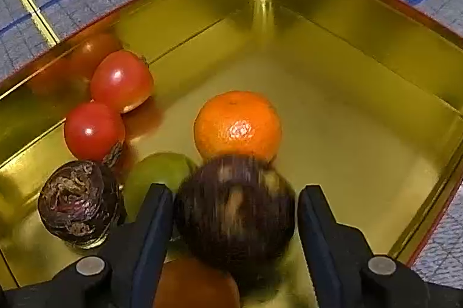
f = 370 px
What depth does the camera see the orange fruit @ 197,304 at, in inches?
4.3 in
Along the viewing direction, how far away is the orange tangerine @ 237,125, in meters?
0.157 m
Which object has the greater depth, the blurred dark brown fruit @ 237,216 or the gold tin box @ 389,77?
the gold tin box
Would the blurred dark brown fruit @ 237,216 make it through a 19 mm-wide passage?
no
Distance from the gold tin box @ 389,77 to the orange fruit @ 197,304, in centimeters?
16.9 cm
